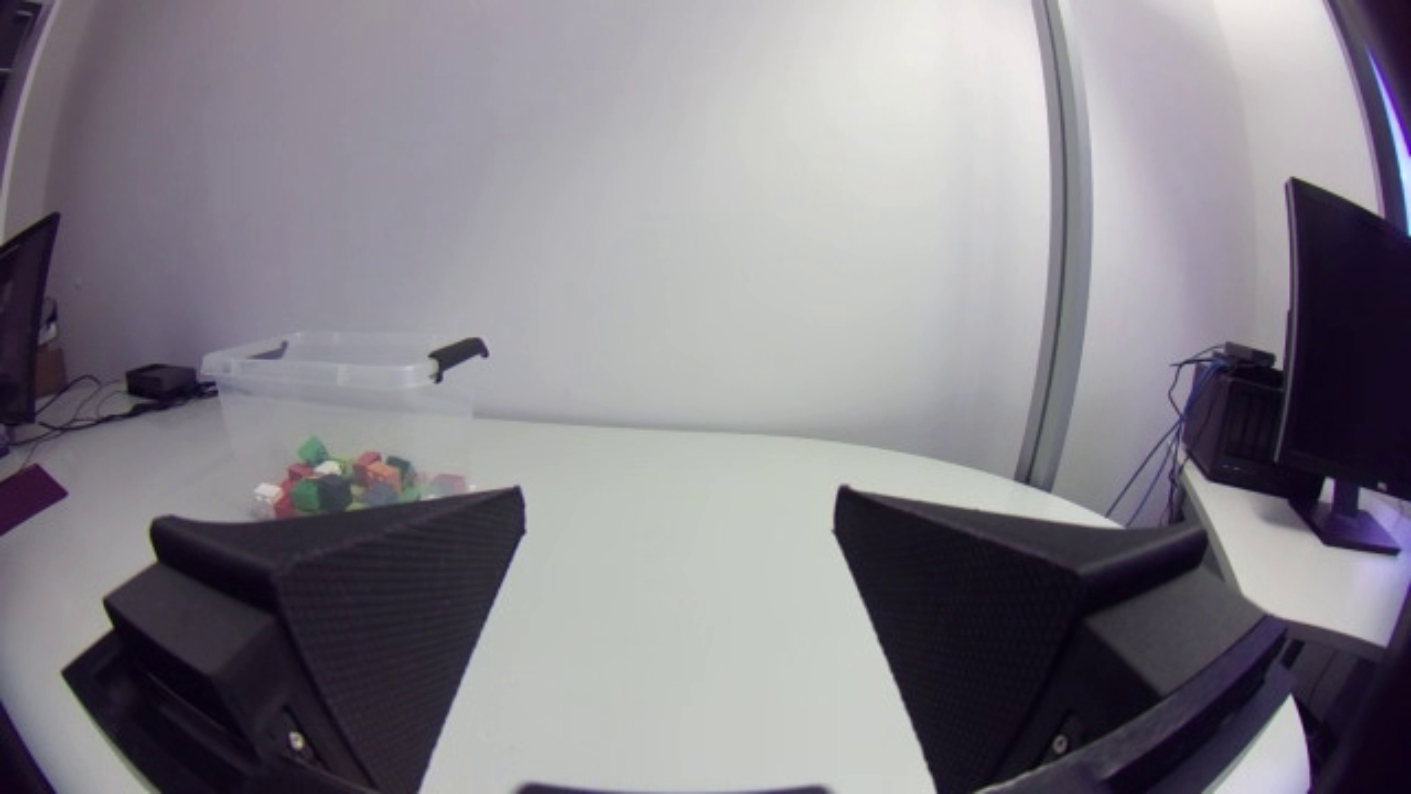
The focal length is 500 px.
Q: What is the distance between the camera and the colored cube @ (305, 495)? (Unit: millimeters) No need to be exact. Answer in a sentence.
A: That's 365 millimeters.
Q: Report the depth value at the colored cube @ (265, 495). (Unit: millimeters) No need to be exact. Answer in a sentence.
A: I'd say 364 millimeters.
